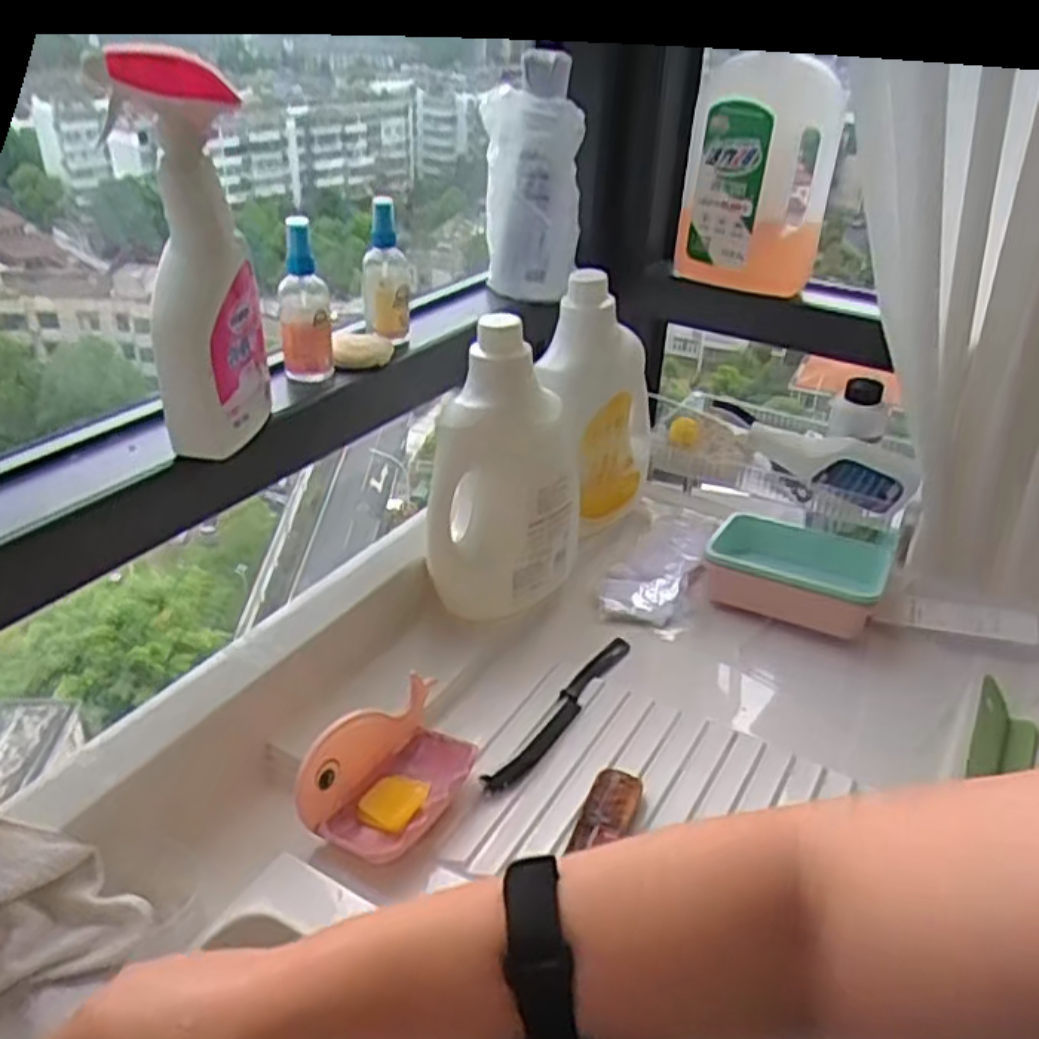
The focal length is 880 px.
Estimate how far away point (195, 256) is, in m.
0.575
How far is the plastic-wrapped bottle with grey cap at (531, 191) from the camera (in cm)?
93.5
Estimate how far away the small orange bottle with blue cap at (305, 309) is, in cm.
74.9
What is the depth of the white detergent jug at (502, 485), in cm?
82.8
